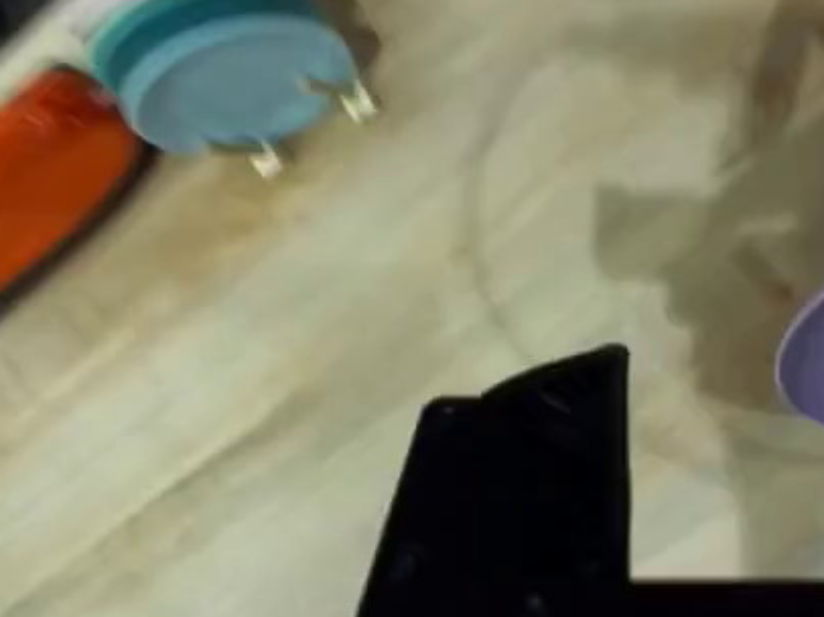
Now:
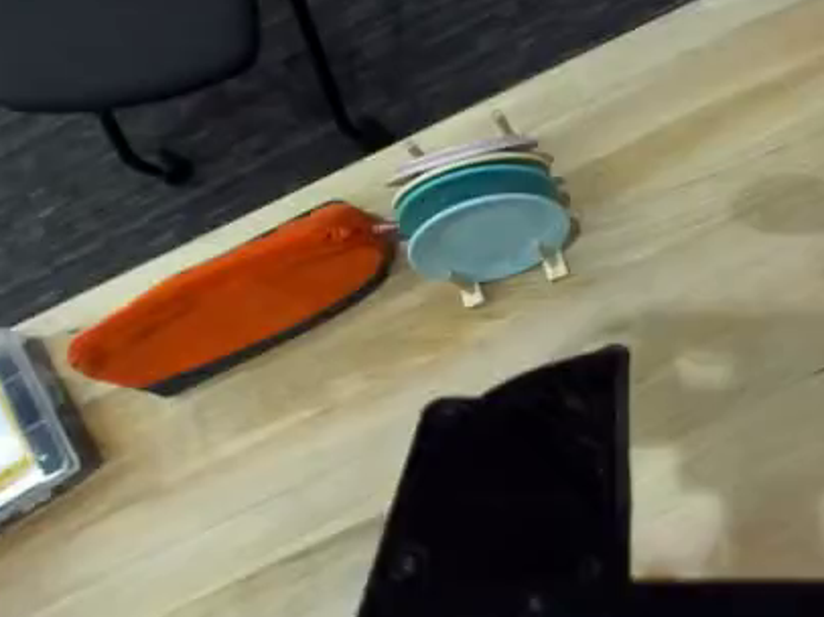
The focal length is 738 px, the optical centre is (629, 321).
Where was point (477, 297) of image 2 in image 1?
[274, 162]
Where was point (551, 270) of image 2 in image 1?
[353, 109]
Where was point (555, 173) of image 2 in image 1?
out of view
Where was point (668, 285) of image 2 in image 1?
[509, 97]
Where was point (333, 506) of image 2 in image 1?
[194, 431]
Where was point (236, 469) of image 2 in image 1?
[72, 412]
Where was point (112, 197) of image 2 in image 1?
out of view
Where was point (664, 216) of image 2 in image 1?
[485, 2]
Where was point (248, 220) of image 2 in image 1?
out of view
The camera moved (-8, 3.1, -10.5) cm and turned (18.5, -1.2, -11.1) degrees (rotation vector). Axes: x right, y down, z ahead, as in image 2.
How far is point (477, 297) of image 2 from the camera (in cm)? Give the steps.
Match in image 1: (274, 162)
Lens distortion: small
With the camera's turn undone = (274, 162) rotated by (-18.5, 1.2, 11.1) degrees = (316, 341)
Parallax in x = 316 - 477 = -161 px
Pixels from centre = 316 - 629 = -313 px
Depth = (focal length · move right - pixels from centre · move ahead) / parallax = (738 · (-8) - (-313) · (-10.5)) / (-161) = (-5904 - 3286.5) / (-161) = -9190.5 / (-161) = 57.1 cm
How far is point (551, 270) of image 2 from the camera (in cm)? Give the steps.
Match in image 1: (353, 109)
Lens distortion: small
With the camera's turn undone = (353, 109) rotated by (-18.5, 1.2, 11.1) degrees = (404, 307)
Parallax in x = 404 - 551 = -147 px
Pixels from centre = 404 - 629 = -225 px
Depth = (focal length · move right - pixels from centre · move ahead) / parallax = (738 · (-8) - (-225) · (-10.5)) / (-147) = (-5904 - 2362.5) / (-147) = -8266.5 / (-147) = 56.2 cm
